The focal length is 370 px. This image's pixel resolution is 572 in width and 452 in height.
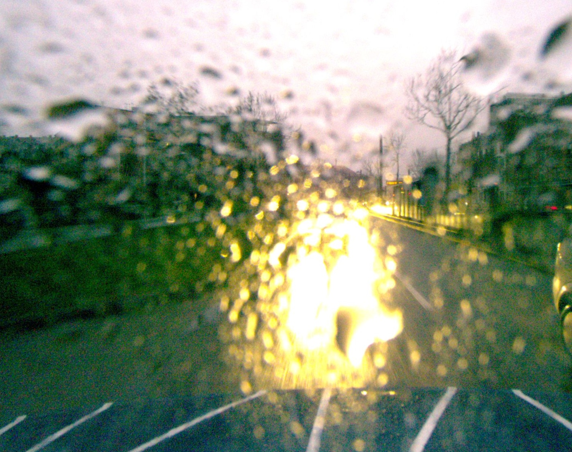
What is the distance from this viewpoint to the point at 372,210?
43.0 m

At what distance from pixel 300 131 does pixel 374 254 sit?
20.5 meters

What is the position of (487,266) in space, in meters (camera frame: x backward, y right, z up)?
(-8.34, 4.86, -0.97)

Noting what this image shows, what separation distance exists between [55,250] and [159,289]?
592 cm

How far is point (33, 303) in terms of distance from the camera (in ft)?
18.5

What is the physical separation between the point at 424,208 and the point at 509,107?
9.90m

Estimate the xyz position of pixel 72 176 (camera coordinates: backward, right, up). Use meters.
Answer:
(-27.99, -14.88, 3.64)

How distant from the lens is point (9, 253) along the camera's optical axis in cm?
1044

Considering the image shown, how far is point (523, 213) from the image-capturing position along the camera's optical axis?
29.5 meters

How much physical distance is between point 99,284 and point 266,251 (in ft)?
16.9

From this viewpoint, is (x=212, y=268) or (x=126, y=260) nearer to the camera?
(x=212, y=268)

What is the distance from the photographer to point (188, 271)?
8208mm

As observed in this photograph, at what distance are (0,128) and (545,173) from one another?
71.4 metres

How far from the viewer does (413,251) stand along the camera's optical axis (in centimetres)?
1121

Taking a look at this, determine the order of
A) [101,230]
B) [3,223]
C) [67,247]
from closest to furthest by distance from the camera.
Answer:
[67,247] → [3,223] → [101,230]

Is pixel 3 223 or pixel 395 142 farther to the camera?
pixel 395 142

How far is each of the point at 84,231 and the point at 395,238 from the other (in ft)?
43.7

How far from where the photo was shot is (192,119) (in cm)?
1492

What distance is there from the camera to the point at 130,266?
8.78 m

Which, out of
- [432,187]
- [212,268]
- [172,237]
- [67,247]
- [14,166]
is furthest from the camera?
[14,166]

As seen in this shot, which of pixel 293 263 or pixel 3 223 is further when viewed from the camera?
pixel 3 223

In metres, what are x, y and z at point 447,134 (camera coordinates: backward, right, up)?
(-15.69, 7.41, 4.17)

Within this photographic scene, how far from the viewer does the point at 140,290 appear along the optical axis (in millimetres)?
6549
